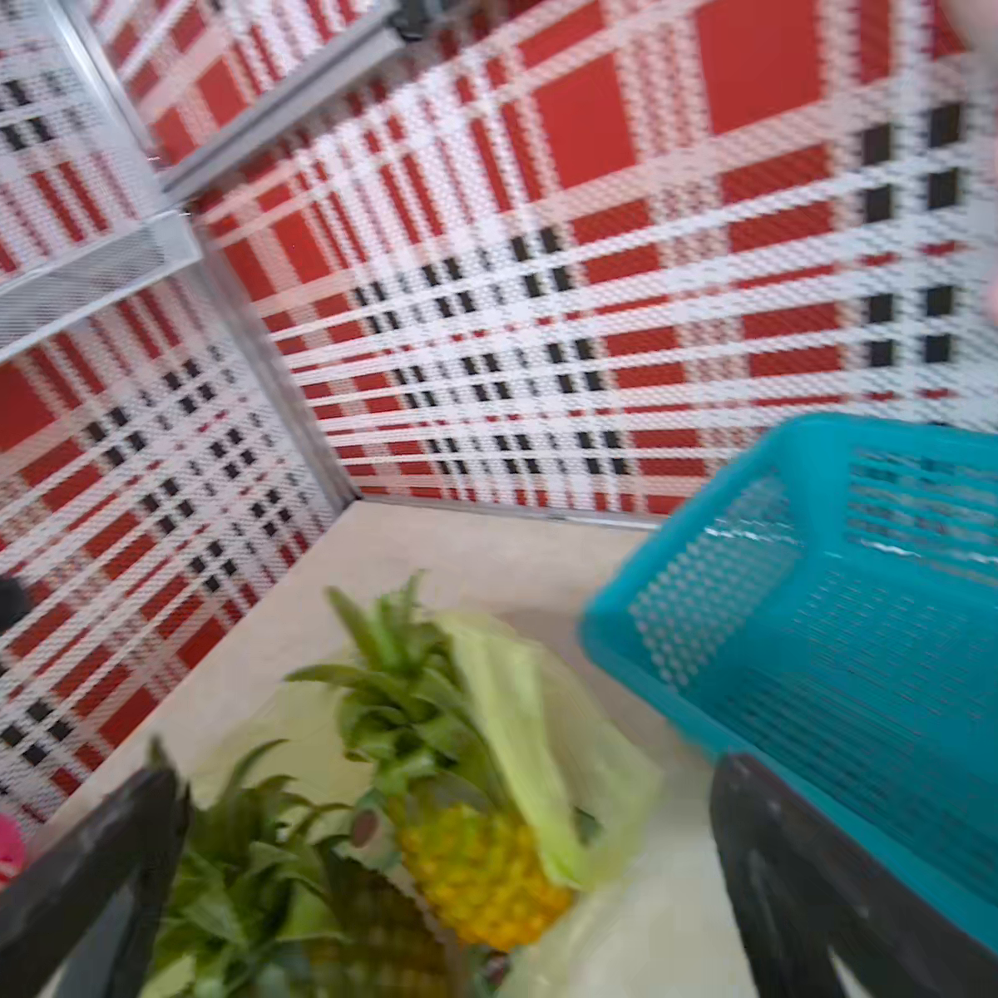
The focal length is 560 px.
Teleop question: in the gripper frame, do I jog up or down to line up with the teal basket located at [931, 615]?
Down

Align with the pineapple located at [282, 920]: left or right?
Left

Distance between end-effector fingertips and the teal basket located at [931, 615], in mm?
441 millimeters

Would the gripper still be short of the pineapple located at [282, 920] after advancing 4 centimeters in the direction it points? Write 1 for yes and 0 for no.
1

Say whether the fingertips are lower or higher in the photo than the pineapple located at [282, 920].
Higher

